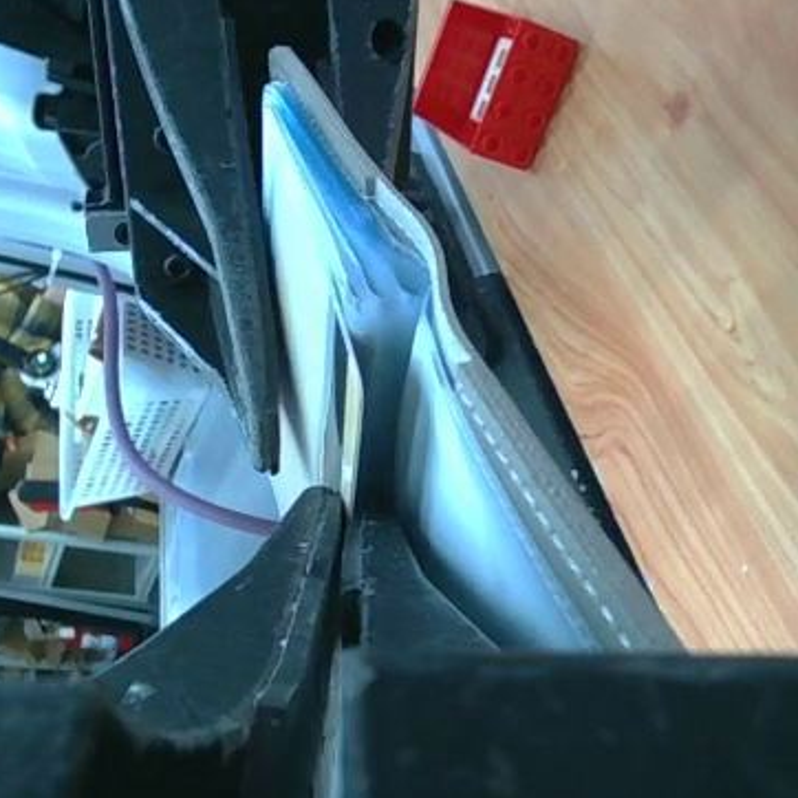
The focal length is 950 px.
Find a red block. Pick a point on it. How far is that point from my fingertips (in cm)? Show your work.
Where the fingertips would meet: at (347, 511), depth ≈ 14.9 cm
Red block: at (501, 65), depth ≈ 43.2 cm
Ahead = object depth − fingertip depth = 43.2 − 14.9 = 28.3 cm
Right of the fingertips ≈ 5.9 cm
Down from the fingertips ≈ -16.9 cm
Distance = √(ahead² + right² + down²) = √(28.3² + 5.9² + (-16.9)²) = 33.5 cm
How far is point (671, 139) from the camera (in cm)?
36.3
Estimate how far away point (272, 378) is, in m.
0.164
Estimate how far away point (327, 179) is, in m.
0.136
